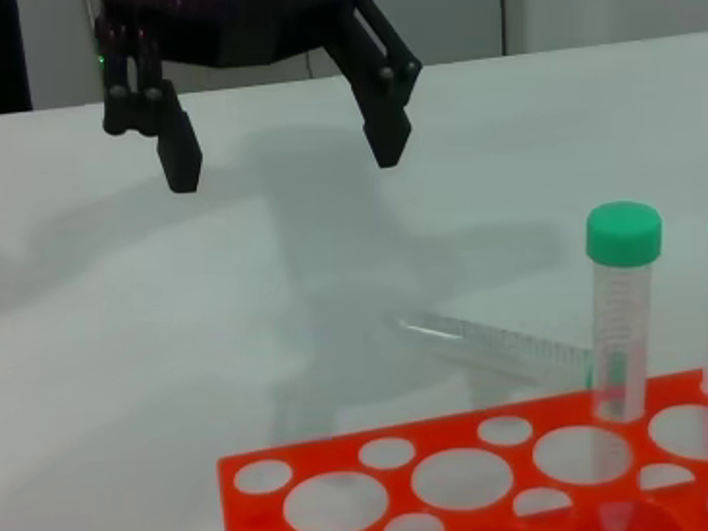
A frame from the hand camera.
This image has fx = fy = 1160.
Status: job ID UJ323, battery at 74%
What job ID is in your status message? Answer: The job ID is UJ323.
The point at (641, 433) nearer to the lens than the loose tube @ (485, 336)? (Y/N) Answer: Y.
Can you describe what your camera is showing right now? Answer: Black gripper fingers hang over a white table with a red-orange rack full of round holes, a green-capped tube standing in it and another clear tube lying behind it.
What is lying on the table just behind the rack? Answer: A clear tube with graduated markings is lying on its side there.
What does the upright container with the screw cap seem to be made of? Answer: It seems to be made of translucent plastic.
